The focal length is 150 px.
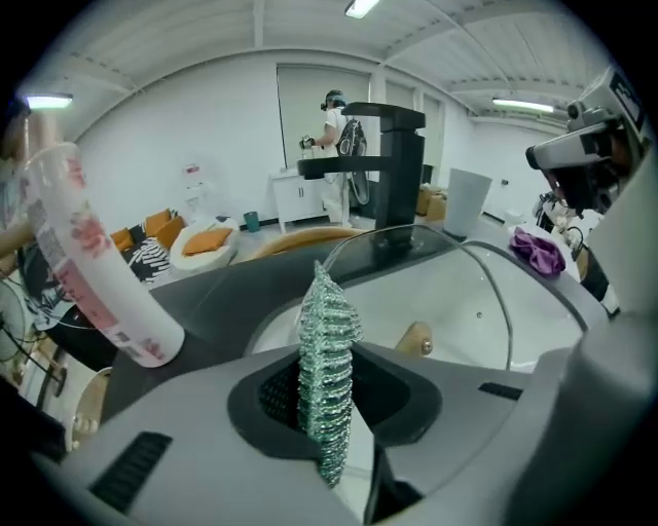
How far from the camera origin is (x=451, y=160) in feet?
9.419

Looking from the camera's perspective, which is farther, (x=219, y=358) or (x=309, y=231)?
(x=309, y=231)

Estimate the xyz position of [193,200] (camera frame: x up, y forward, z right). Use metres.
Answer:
(0.859, 1.583, -1.800)

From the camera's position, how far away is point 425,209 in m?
2.539

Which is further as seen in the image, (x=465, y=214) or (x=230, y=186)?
(x=230, y=186)

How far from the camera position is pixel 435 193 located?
2.260 m

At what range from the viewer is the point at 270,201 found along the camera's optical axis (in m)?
2.339

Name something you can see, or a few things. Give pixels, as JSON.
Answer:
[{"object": "lid", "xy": [464, 292]}, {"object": "scrubber", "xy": [327, 353]}]

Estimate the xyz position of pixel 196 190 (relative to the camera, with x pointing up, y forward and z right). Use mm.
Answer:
(987, 1556, -1744)

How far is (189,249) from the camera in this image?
136.4 cm

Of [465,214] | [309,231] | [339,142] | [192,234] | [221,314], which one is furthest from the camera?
[192,234]

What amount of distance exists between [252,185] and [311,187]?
95.6cm

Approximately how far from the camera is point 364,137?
1.343 meters

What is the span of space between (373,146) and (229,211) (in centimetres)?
274.4

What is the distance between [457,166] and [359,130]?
377.4cm

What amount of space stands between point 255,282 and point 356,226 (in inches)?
88.91

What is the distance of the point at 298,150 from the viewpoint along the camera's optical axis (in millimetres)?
2120

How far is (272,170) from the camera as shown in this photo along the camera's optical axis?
82.47 inches
